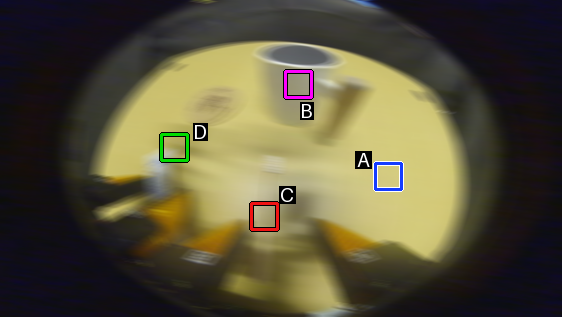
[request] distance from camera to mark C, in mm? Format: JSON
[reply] {"value_mm": 150}
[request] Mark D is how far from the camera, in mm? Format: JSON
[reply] {"value_mm": 186}
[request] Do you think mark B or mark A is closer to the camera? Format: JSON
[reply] {"value": "mark B"}
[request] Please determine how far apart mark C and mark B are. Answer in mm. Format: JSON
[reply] {"value_mm": 158}
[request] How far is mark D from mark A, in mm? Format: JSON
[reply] {"value_mm": 326}
